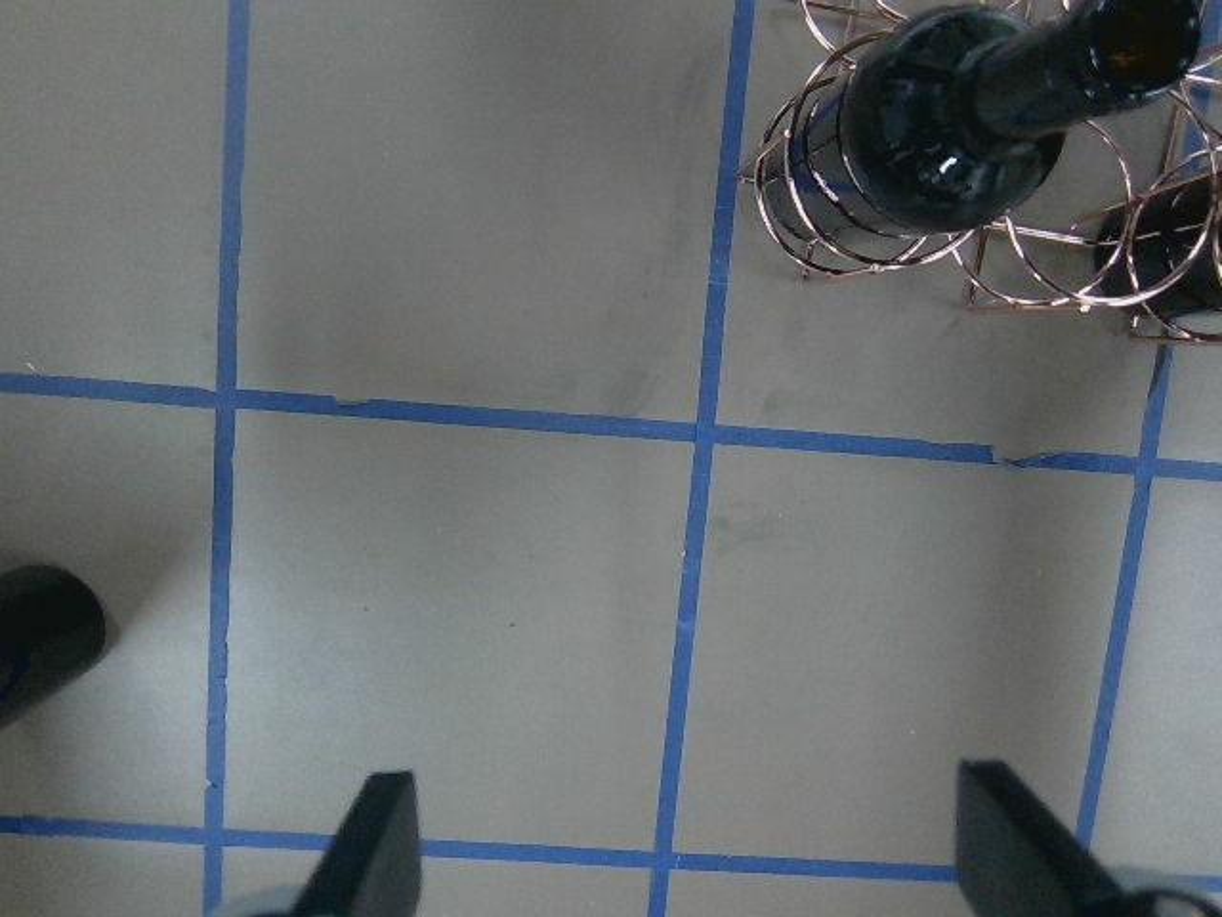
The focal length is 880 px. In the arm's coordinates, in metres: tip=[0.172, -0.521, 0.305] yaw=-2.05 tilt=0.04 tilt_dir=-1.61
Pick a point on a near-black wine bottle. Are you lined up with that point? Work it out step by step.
Near-black wine bottle: at (940, 132)
Where the gripper would land: (621, 525)
Offset right in the image ~ 0.089 m
Offset up in the image ~ 0.145 m
Image right, in the arm's axes = (cos(yaw), sin(yaw)) = (cos(-2.05), sin(-2.05)) = (-0.461, -0.887)
Image up, in the arm's axes = (-sin(yaw), cos(yaw)) = (0.887, -0.461)
Move = offset right * image right + offset up * image up = 0.089 * (-0.461, -0.887) + 0.145 * (0.887, -0.461) = (0.088, -0.146) m
New position = tip + move = (0.172, -0.521) + (0.088, -0.146) = (0.260, -0.667) m
Length of the move = sqrt(0.088**2 + (-0.146)**2) = 0.170 m
Lined up (within 0.02 m)? 0.170 >= 0.02, so no
